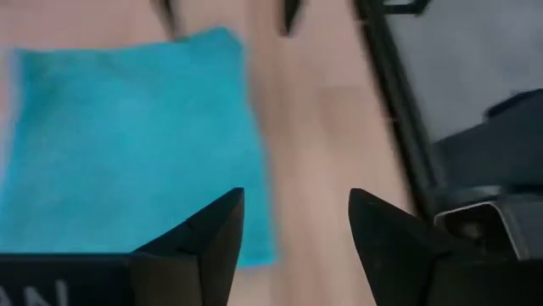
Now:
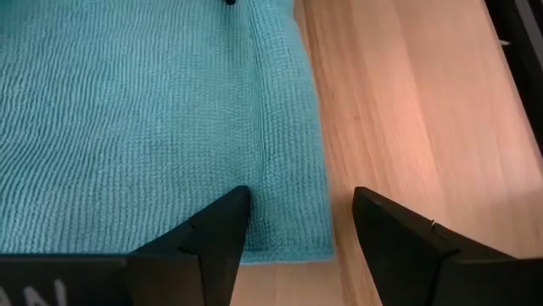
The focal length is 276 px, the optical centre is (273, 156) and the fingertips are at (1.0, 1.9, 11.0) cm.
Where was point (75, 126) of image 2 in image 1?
[96, 177]
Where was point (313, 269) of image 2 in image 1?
[258, 274]
